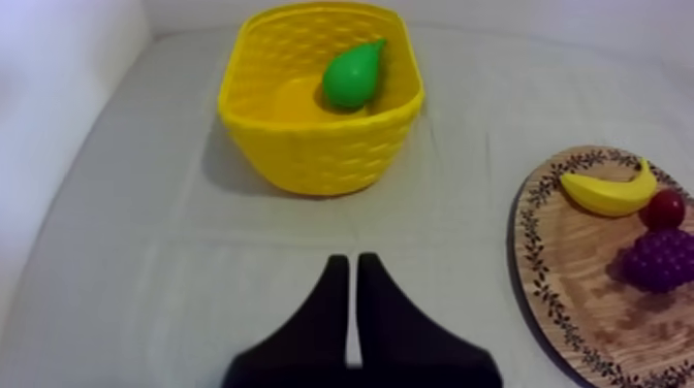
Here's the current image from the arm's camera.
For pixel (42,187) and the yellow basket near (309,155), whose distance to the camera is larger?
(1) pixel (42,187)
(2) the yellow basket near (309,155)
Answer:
1
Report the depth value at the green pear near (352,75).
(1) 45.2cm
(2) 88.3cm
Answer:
1
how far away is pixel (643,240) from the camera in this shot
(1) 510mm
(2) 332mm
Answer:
2
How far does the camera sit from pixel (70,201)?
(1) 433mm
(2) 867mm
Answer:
1
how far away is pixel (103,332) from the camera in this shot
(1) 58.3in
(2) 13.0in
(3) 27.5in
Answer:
2
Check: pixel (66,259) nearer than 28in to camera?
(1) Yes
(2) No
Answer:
1
